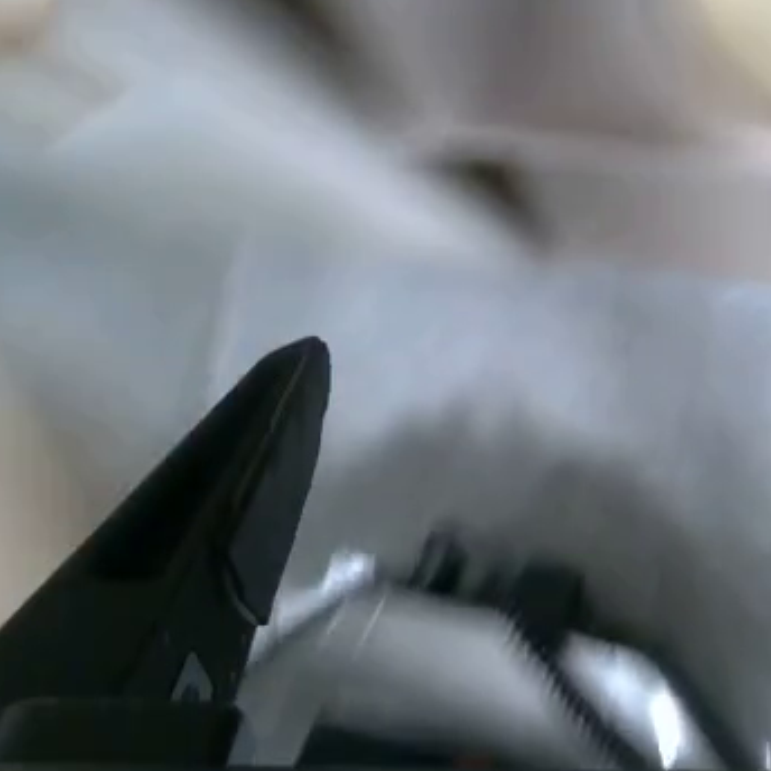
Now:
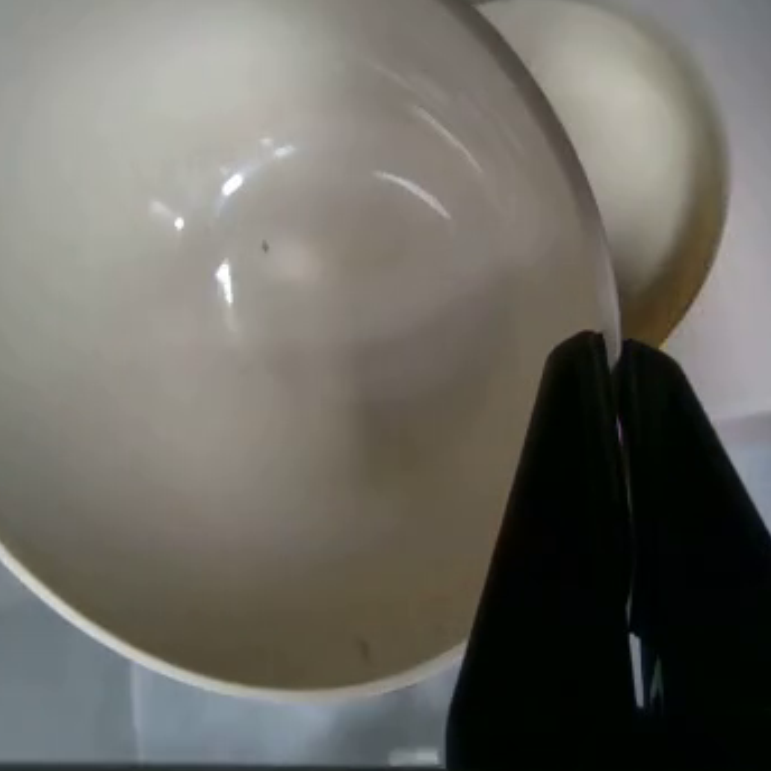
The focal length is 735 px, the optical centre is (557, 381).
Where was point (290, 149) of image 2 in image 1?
out of view
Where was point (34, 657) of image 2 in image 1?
[153, 283]
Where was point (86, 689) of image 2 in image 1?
[182, 328]
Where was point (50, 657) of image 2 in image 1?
[163, 289]
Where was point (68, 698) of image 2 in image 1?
[169, 329]
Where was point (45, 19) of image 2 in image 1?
out of view
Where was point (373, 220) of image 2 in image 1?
out of view
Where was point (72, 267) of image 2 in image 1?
out of view
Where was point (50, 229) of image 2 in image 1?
out of view
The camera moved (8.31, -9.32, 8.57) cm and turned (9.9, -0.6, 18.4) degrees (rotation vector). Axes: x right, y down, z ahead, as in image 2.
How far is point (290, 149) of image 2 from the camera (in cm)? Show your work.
Match in image 1: out of view, so can't triangulate
Estimated depth ≈ 18.4 cm
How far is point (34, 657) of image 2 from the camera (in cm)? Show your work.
Match in image 1: (153, 283)
Lens distortion: small
Corrected for the turn = (153, 283) rotated by (-9.9, 0.6, -18.4) degrees = (170, 540)
Shift in x = 170 - 34 = 136 px
Pixels from centre = 170 - 557 = -387 px
Depth = (focal length × move right - pixels from centre × move ahead) / shift = (735 × 8.31 - (-387) × 8.57) / 136 = (6107.85 - (-3316.59)) / 136 = 9424.44 / 136 = 69.3 cm
